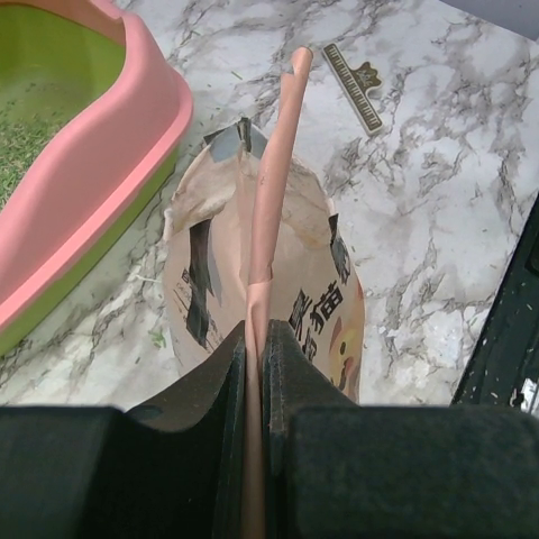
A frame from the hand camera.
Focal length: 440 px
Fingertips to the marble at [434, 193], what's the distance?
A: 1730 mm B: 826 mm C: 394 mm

C

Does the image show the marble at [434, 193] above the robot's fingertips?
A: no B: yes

B

